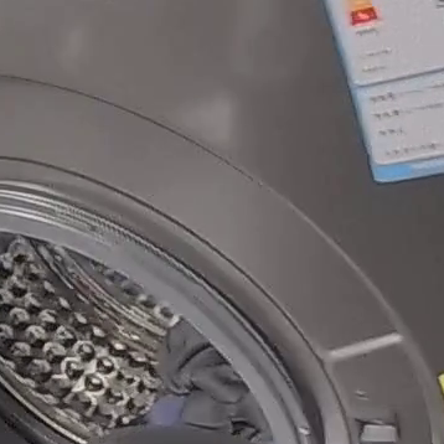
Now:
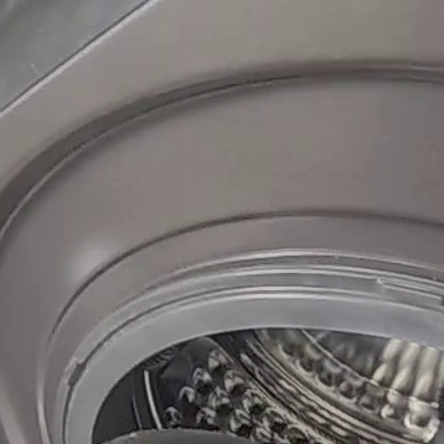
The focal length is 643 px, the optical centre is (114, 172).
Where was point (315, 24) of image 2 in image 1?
[20, 53]
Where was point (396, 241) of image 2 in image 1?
[73, 188]
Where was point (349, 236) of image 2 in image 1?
[46, 180]
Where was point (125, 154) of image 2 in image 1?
out of view
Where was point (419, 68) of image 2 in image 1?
[78, 90]
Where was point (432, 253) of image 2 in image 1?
[93, 199]
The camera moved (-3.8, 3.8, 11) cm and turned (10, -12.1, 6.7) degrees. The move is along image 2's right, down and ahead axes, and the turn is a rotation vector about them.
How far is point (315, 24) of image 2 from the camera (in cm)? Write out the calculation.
Same point in image 1: (20, 53)
Lens distortion: too large to triangulate
Estimated depth: about 16.3 cm
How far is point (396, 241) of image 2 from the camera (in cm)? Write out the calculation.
Same point in image 1: (73, 188)
Lens distortion: too large to triangulate
Estimated depth: about 18.7 cm
